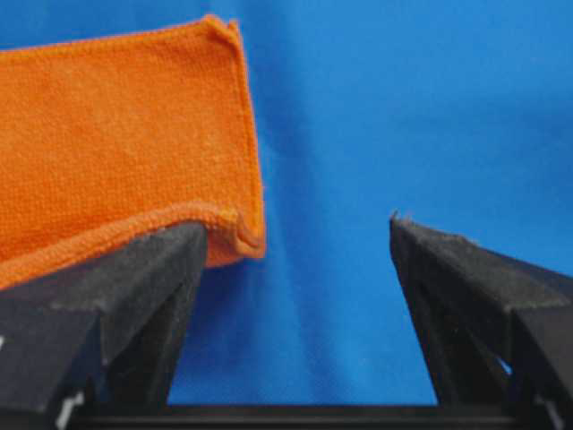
1. In the actual world, the point at (15, 136) is how far from the point at (282, 312)? Reply in plain English.
The distance from the point at (15, 136) to the point at (282, 312) is 12.2 cm.
2. Give me the depth of the point at (491, 325). Reply in plain English.
Measured from the camera, the point at (491, 325) is 9.4 cm away.
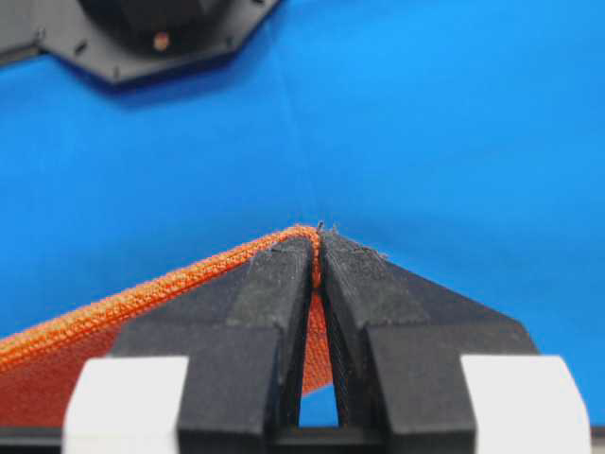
3. In the actual world, the point at (517, 180) is how far from the point at (124, 156)? Reply in plain English.
The distance from the point at (517, 180) to the point at (124, 156) is 25.0 cm.
4. Give me the depth of the point at (439, 152). Reply in plain English.
Measured from the camera, the point at (439, 152) is 36.7 cm away.
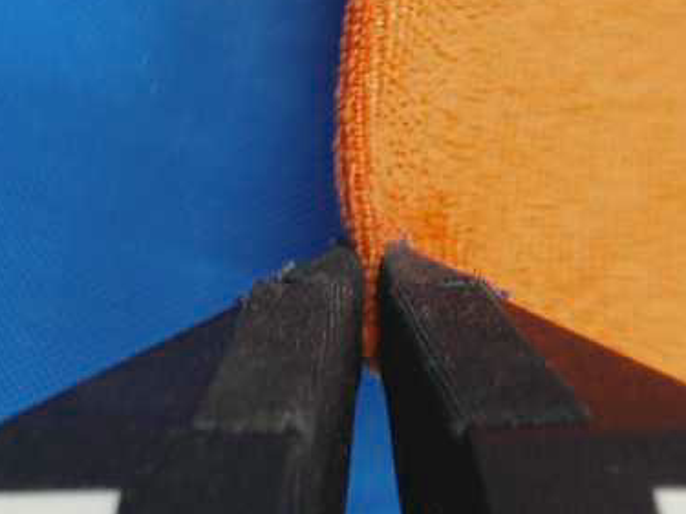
5. In the actual world, the point at (145, 224) is how far from the point at (666, 394)? Reply in plain English.
The distance from the point at (145, 224) to the point at (666, 394) is 13.3 cm.
6. Give me the depth of the point at (229, 337). Reply in plain English.
Measured from the camera, the point at (229, 337) is 10.3 cm away.
